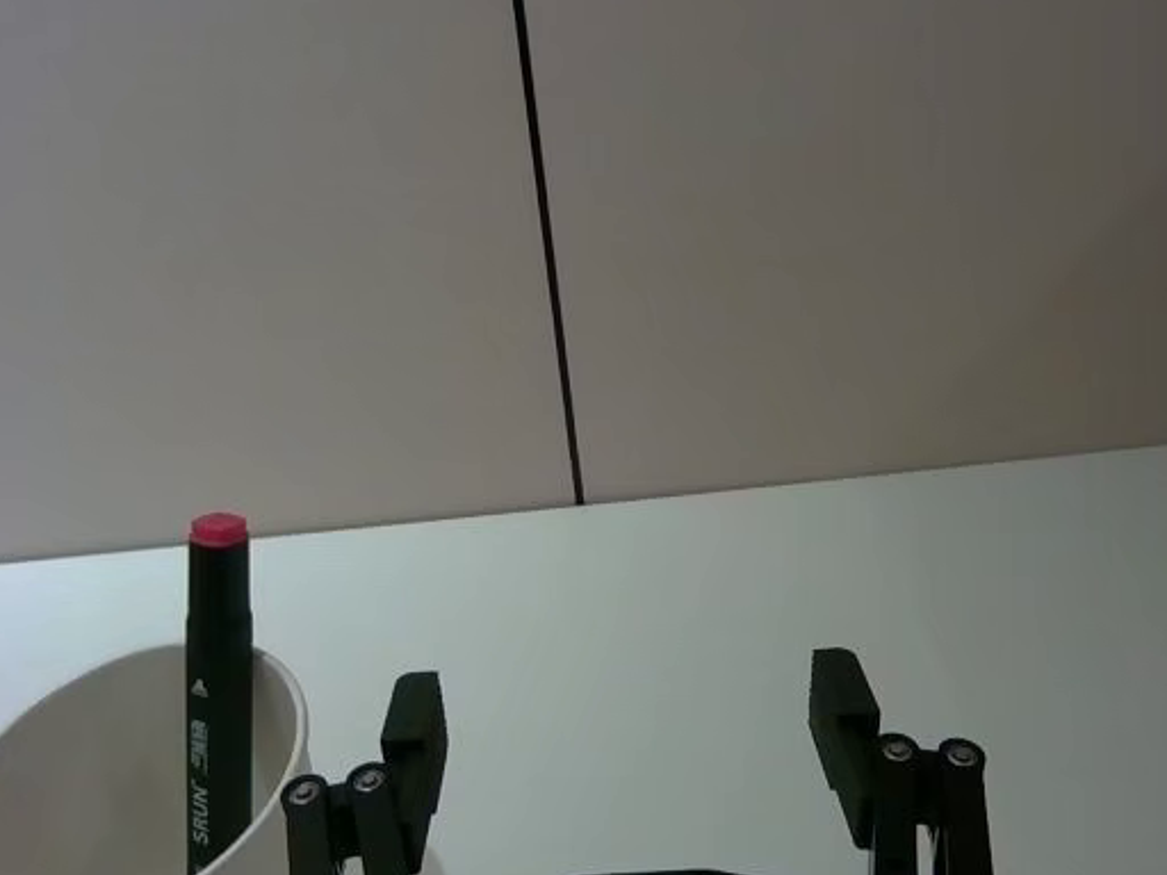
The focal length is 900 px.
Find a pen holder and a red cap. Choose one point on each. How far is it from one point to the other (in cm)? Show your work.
Pen holder: pixel (19, 812), depth ~ 23.8 cm
Red cap: pixel (219, 529), depth ~ 22.2 cm
Difference in the image plane ~ 9.9 cm
Depth difference = 23.8 - 22.2 = 1.6 cm
Straight-line distance = sqrt(difference in the image plane**2 + depth difference**2) = sqrt(9.9**2 + 1.6**2) = 10.0 cm
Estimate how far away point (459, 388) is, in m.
0.437
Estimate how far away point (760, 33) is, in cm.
35.7
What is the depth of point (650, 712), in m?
0.373
